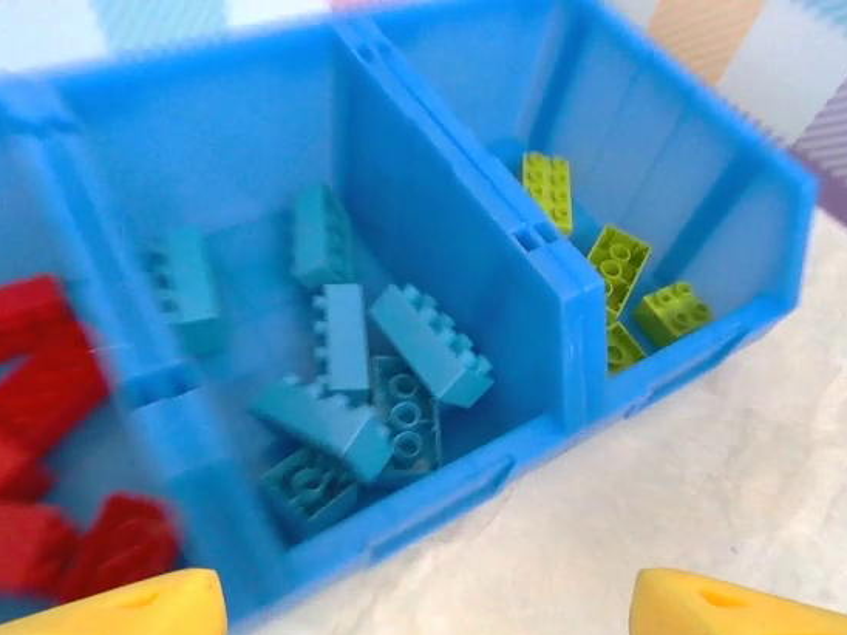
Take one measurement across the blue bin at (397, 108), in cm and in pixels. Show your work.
Real size ≈ 24.0 cm
Edge pixels: (256, 35), (511, 475)
Apparent size = √((511 - 256)² + (475 - 35)²) = 509 px
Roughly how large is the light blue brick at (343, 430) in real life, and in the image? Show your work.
Real size ≈ 6.5 cm
Edge pixels: (268, 385), (388, 457)
Apparent size = √((388 - 268)² + (457 - 385)²) = 140 px
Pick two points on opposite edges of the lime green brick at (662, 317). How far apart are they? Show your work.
Real size ≈ 3.7 cm
Edge pixels: (642, 328), (698, 298)
Apparent size = √((698 - 642)² + (328 - 298)²) = 64 px
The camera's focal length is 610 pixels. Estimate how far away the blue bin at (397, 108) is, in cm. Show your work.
Distance = focal length · real size / apparent size = 610 · 24.0 / 509 = 28.8 cm
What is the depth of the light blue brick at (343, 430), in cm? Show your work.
Distance = focal length · real size / apparent size = 610 · 6.5 / 140 = 28.3 cm
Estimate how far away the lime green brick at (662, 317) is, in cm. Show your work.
Distance = focal length · real size / apparent size = 610 · 3.7 / 64 = 35.3 cm
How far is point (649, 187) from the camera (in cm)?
36.5
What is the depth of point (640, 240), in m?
0.385
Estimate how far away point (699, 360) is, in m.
0.313
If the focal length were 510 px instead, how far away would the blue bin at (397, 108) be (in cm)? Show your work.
Distance = focal length · real size / apparent size = 510 · 24.0 / 509 = 24.0 cm
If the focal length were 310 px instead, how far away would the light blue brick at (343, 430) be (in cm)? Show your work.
Distance = focal length · real size / apparent size = 310 · 6.5 / 140 = 14.4 cm
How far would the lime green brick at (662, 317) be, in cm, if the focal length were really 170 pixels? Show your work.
Distance = focal length · real size / apparent size = 170 · 3.7 / 64 = 9.8 cm
